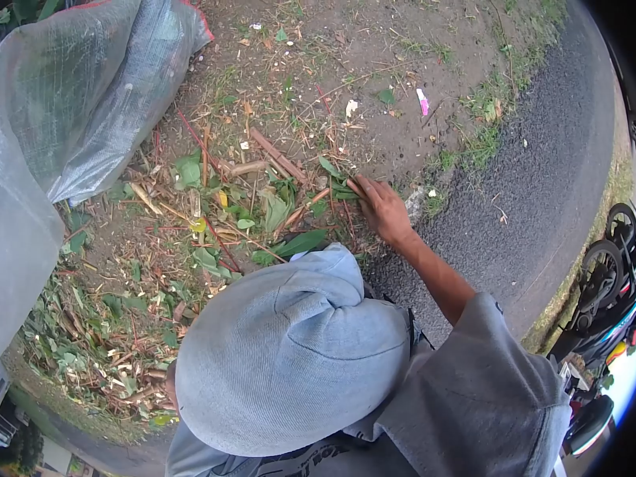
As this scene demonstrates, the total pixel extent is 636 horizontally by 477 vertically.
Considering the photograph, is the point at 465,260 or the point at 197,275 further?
the point at 465,260

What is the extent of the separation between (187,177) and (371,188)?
0.356 m

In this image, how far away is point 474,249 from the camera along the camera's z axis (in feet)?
1.988

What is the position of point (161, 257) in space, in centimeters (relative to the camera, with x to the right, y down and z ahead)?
(-36.7, 4.6, 49.1)

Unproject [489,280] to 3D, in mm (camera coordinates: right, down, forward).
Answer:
(582, 138, 664)

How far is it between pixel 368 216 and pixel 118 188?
0.546 m

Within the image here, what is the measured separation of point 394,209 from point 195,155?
39.4cm

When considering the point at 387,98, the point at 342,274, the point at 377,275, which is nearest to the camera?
the point at 342,274

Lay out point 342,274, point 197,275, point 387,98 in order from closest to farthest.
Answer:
point 342,274 → point 387,98 → point 197,275

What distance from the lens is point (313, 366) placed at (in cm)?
12.7

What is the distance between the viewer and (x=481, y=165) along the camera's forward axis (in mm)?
523

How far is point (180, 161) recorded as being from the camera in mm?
407

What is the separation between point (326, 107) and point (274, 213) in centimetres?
23.7

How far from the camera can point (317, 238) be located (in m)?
0.503

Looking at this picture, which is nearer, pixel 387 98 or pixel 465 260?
pixel 387 98

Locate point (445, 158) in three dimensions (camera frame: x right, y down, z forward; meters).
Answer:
(0.309, -0.188, 0.503)

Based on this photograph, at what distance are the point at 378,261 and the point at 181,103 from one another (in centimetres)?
56.5

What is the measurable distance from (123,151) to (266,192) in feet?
0.892

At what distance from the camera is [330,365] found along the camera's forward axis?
136mm

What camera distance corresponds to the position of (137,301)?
0.501 m

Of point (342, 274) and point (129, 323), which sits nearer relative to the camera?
point (342, 274)

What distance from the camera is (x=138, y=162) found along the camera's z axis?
1.303ft

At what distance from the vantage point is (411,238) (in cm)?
44.8
